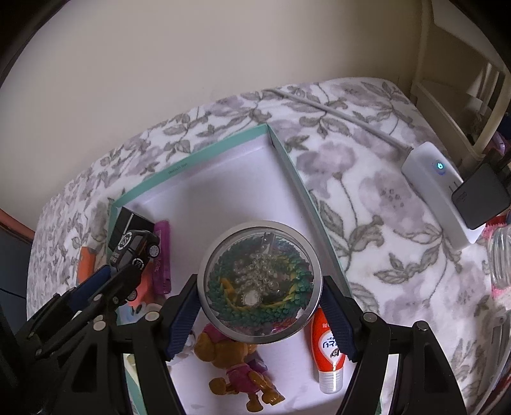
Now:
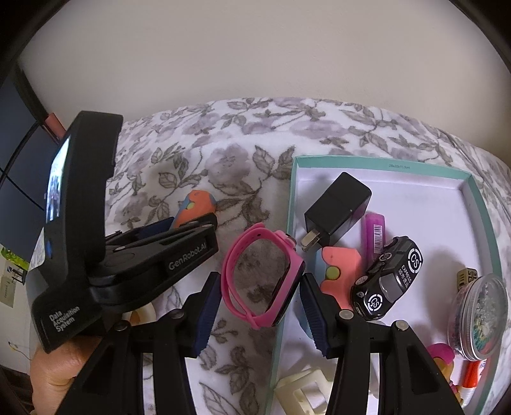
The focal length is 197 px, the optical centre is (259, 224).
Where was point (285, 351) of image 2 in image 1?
hidden
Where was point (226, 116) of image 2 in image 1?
[99, 175]
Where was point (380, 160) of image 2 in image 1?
[158, 174]
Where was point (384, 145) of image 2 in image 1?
[188, 146]
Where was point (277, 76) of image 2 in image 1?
[119, 125]
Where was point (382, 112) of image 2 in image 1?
[199, 110]
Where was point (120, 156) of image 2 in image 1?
[53, 232]
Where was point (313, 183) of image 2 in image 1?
hidden
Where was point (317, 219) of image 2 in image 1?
[111, 247]
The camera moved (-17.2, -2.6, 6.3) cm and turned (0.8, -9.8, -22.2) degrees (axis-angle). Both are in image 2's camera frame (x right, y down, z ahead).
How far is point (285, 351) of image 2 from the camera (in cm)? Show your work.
Match in image 1: hidden, so can't triangulate
Depth by eye ≈ 12.8 cm
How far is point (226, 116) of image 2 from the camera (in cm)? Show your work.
Match in image 1: (99, 175)
Lens distortion: too large to triangulate
Depth by eye ≈ 30.5 cm
